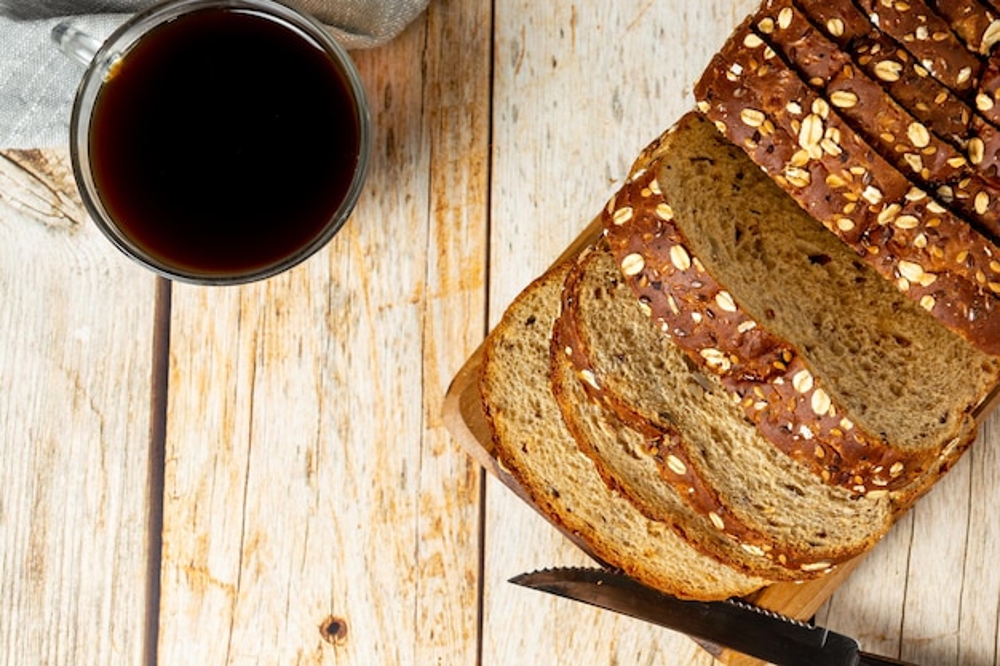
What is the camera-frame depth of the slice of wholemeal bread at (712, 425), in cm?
66.3
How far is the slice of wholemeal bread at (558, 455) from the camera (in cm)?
69.3
